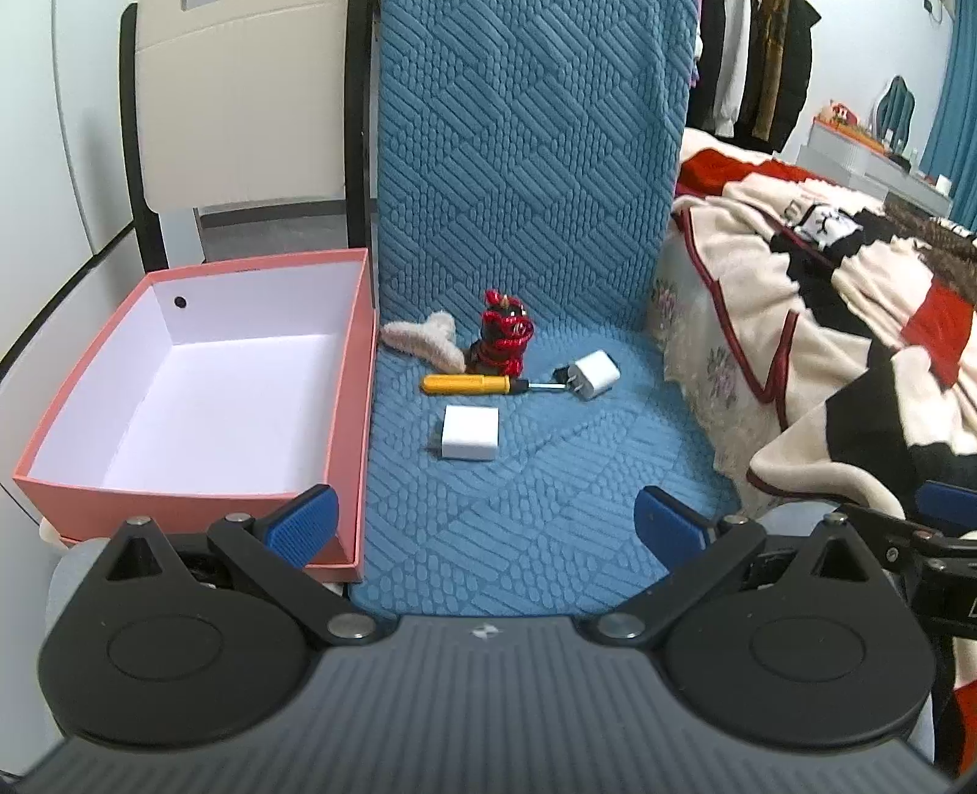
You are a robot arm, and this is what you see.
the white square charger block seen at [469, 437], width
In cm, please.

Roughly 5.2 centimeters.

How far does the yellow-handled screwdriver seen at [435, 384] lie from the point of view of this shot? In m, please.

It's about 0.499 meters away.

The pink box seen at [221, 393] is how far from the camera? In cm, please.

Roughly 48.2 centimeters from the viewpoint.

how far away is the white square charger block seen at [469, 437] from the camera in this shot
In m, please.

About 0.427 meters.

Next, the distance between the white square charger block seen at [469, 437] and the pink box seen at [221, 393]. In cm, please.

My estimate is 30.9 centimeters.

